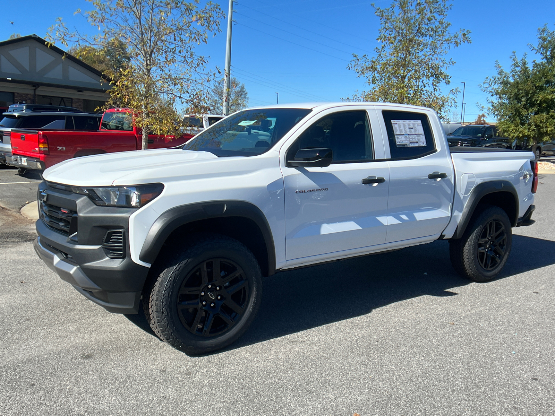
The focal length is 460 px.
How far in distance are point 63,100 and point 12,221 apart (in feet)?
85.3

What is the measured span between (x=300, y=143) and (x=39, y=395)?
256 centimetres

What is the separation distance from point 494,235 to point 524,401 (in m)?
2.63

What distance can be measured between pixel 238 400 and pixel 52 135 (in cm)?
772

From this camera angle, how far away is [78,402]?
2.76 metres

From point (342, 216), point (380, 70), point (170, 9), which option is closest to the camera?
point (342, 216)

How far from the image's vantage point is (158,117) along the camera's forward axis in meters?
8.66

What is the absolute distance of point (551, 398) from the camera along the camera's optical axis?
116 inches

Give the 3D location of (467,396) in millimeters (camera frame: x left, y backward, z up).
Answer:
(-1212, -2947, -1199)

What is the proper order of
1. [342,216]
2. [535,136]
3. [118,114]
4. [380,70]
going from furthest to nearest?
[535,136] → [380,70] → [118,114] → [342,216]

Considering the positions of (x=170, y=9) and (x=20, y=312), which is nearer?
(x=20, y=312)

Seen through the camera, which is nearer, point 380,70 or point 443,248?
point 443,248

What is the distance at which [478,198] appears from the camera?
4887 millimetres

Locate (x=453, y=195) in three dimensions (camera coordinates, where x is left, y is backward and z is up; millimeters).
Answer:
(-1819, -4773, 134)

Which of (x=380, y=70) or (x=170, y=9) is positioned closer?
(x=170, y=9)

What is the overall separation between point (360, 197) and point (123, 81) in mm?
6006

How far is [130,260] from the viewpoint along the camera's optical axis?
3.04m

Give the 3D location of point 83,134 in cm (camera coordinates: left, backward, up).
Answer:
(395, -944, 150)

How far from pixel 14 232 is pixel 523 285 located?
6.69m

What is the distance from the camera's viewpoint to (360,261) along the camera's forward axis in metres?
5.99

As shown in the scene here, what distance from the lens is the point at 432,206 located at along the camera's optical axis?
15.1 feet

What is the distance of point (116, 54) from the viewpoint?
356 inches

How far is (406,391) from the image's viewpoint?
2.98 meters
